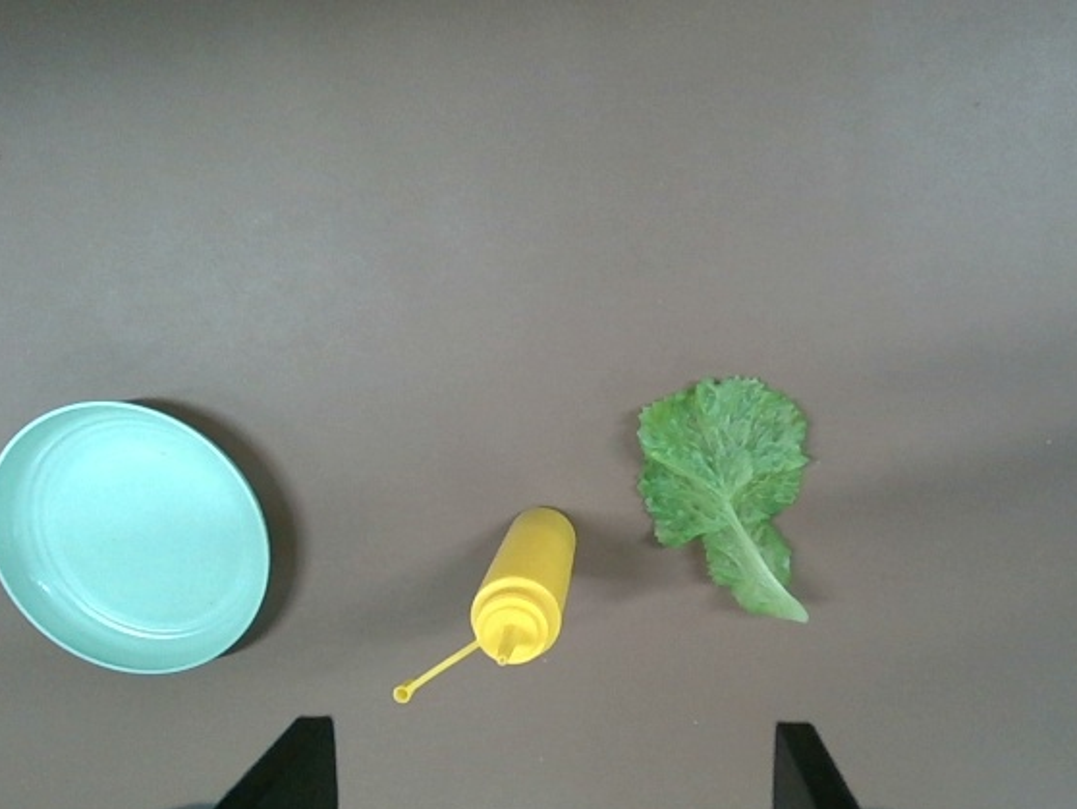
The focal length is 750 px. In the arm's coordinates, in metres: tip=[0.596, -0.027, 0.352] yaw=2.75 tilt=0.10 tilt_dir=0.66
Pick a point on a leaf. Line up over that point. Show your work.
Leaf: at (728, 474)
Spot straight below the gripper: (614, 449)
Error right in the image ≈ 0.075 m
Error up in the image ≈ -0.012 m
Image right, in the arm's axes = (cos(yaw), sin(yaw)) = (cos(2.75), sin(2.75)) = (-0.924, 0.382)
Image up, in the arm's axes = (-sin(yaw), cos(yaw)) = (-0.382, -0.924)
Move = error right * image right + error up * image up = 0.075 * (-0.924, 0.382) + (-0.012) * (-0.382, -0.924) = (-0.065, 0.040) m
Goal = tip + move = (0.596, -0.027) + (-0.065, 0.040) = (0.531, 0.013) m
Length of the move = sqrt((-0.065)^2 + 0.040^2) = 0.076 m
Already lined up (within 0.02 m)? 0.076 >= 0.02, so no
